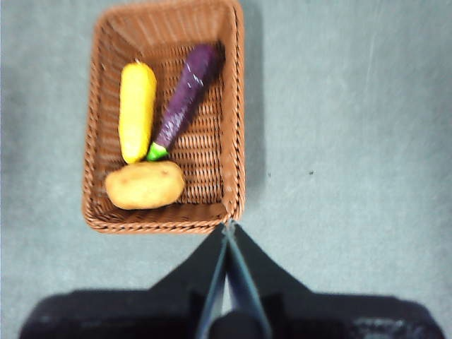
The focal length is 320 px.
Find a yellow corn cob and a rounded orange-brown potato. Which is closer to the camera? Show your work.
Yellow corn cob: at (138, 81), depth ≈ 39.7 cm
Rounded orange-brown potato: at (145, 185), depth ≈ 35.9 cm
Depths: 35.9 < 39.7
Answer: rounded orange-brown potato
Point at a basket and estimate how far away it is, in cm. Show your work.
Location: (154, 33)
Edge pixels: (87, 116), (243, 116)
Size in pixels = 243 − 87 = 156 px
Actual size ≈ 18.9 cm
Depth = focal length × actual size ÷ size in pixels = 320 × 18.9 ÷ 156 = 38.8 cm
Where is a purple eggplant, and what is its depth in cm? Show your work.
Location: (200, 70)
Edge pixels: (165, 155), (210, 45)
Size in pixels = √((210 − 165)² + (155 − 45)²) = 119 px
Actual size ≈ 14.7 cm
Depth = focal length × actual size ÷ size in pixels = 320 × 14.7 ÷ 119 = 39.5 cm
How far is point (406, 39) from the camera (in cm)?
41.3
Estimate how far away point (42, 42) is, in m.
0.490
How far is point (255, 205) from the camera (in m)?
0.410
